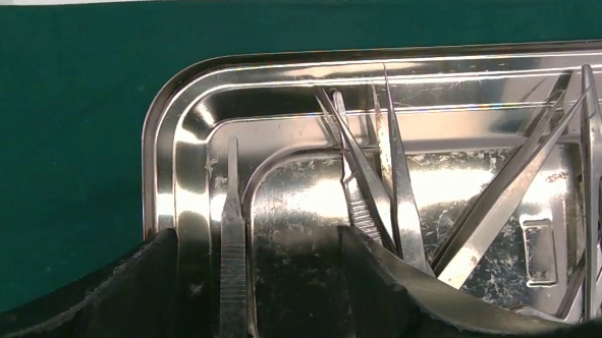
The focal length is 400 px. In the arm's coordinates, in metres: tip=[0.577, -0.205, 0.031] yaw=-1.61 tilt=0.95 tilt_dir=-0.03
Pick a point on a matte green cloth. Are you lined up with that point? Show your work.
Matte green cloth: pixel (55, 83)
Spot straight below the gripper: (261, 232)
Gap right in the image ~ -0.085 m
Gap up in the image ~ 0.060 m
Image right, in the arm's axes = (cos(yaw), sin(yaw)) = (cos(-1.61), sin(-1.61)) = (-0.039, -0.999)
Image up, in the arm's axes = (-sin(yaw), cos(yaw)) = (0.999, -0.039)
Move = gap right * image right + gap up * image up = -0.085 * (-0.039, -0.999) + 0.060 * (0.999, -0.039) = (0.063, 0.083) m
Target = tip + move = (0.577, -0.205) + (0.063, 0.083) = (0.640, -0.122) m
Length of the move = sqrt(0.063**2 + 0.083**2) = 0.104 m
Lined up (within 0.02 m)? 0.104 >= 0.02, so no
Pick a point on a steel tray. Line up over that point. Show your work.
Steel tray: pixel (470, 103)
Spot straight below the gripper: (261, 232)
Gap right in the image ~ 0.085 m
Gap up in the image ~ 0.052 m
Image right, in the arm's axes = (cos(yaw), sin(yaw)) = (cos(-1.61), sin(-1.61)) = (-0.039, -0.999)
Image up, in the arm's axes = (-sin(yaw), cos(yaw)) = (0.999, -0.039)
Move = gap right * image right + gap up * image up = 0.085 * (-0.039, -0.999) + 0.052 * (0.999, -0.039) = (0.049, -0.087) m
Target = tip + move = (0.577, -0.205) + (0.049, -0.087) = (0.626, -0.292) m
Length of the move = sqrt(0.049**2 + (-0.087)**2) = 0.100 m
Lined up to begin with (within 0.02 m)? 0.100 >= 0.02, so no
